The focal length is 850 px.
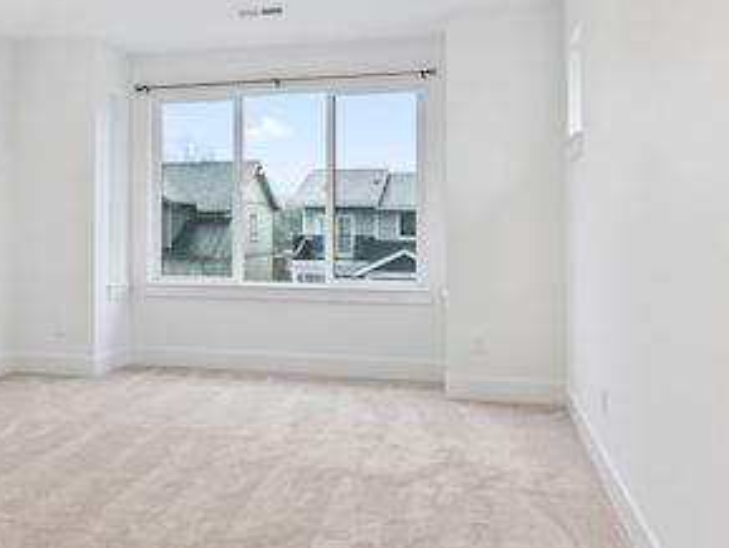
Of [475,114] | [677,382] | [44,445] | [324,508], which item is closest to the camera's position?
[677,382]

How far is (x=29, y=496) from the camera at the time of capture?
314 cm

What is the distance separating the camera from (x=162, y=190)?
635cm

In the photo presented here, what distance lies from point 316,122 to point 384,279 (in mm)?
1230

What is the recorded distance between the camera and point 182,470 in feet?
11.8

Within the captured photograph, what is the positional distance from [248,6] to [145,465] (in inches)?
111

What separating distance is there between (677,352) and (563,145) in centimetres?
298

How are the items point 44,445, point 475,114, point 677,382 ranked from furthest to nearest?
point 475,114 → point 44,445 → point 677,382

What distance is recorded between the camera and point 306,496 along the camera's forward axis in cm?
338

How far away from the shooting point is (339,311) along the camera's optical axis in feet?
19.9

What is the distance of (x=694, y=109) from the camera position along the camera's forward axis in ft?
7.28

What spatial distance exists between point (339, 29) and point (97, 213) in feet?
6.75

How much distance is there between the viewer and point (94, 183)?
560cm

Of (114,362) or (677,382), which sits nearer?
(677,382)

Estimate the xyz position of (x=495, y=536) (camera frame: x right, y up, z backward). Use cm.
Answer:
(41, -88, -308)

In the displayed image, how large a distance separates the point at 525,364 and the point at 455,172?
4.03 ft

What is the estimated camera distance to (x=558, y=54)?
5.29m

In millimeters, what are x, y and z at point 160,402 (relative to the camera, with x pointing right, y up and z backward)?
(-1206, -759, -4912)

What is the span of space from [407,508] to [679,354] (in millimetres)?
1277

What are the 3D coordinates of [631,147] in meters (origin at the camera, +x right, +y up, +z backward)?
(0.85, 0.43, -3.03)

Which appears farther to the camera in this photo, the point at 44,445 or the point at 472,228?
the point at 472,228

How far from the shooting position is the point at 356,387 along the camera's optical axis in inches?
222
